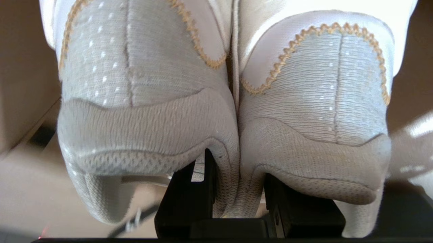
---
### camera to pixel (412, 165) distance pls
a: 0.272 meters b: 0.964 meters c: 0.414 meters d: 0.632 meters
c

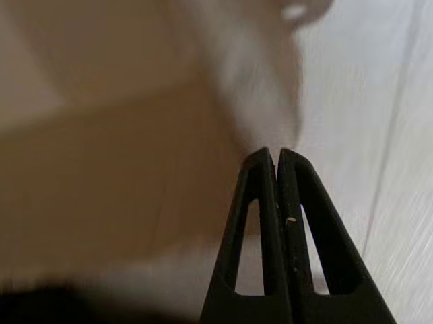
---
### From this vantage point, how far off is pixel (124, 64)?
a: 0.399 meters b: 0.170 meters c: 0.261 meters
c

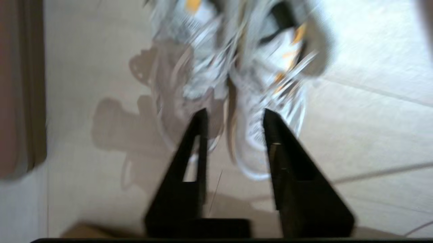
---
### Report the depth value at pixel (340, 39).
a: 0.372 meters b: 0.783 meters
a

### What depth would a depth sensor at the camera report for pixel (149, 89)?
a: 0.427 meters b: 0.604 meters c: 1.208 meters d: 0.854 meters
a

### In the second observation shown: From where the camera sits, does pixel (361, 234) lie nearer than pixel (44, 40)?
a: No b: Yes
a

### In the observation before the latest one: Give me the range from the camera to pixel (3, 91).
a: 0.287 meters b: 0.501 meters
a

